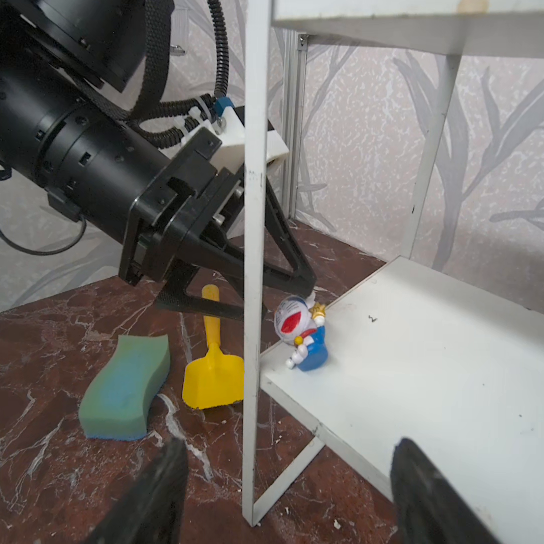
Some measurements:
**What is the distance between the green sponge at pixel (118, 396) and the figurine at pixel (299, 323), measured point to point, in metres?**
Roughly 0.24 m.

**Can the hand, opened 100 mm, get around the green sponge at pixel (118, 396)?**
Yes.

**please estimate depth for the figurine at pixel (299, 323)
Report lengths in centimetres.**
Roughly 21 cm.

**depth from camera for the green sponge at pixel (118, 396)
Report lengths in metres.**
Roughly 0.34 m.

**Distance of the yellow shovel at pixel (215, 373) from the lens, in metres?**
Roughly 0.41 m.

